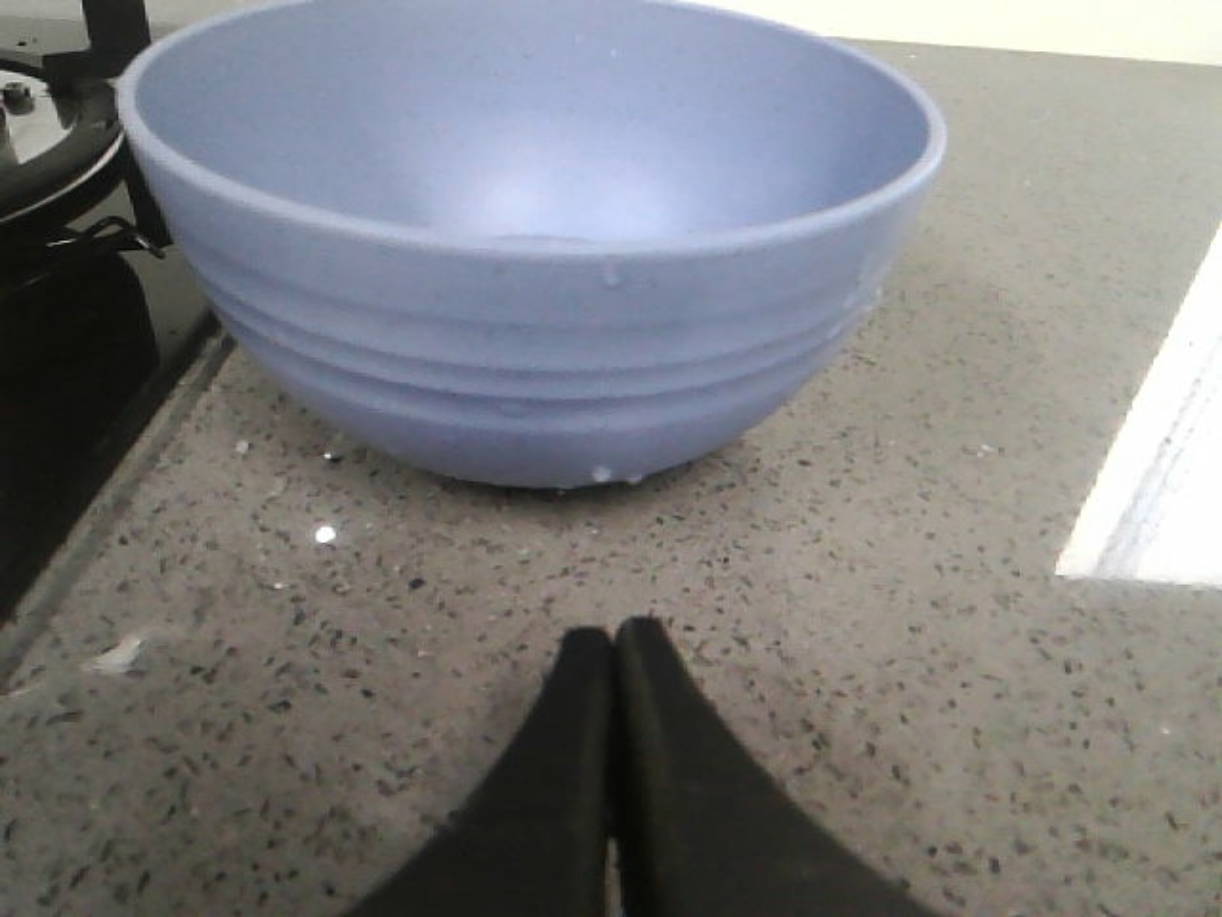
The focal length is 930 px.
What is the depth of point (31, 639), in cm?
15.7
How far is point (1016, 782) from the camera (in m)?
0.150
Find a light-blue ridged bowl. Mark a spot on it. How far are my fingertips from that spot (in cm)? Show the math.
Where the fingertips would meet: at (623, 692), depth: about 11.7 cm
Light-blue ridged bowl: at (535, 249), depth: about 11.9 cm
Ahead = object depth - fingertip depth = 11.9 - 11.7 = 0.2 cm
Right of the fingertips: about -1.1 cm
Down from the fingertips: about -5.6 cm
Total distance = sqrt(ahead^2 + right^2 + down^2) = sqrt(0.2^2 + (-1.1)^2 + (-5.6)^2) = 5.7 cm
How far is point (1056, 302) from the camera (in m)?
0.286
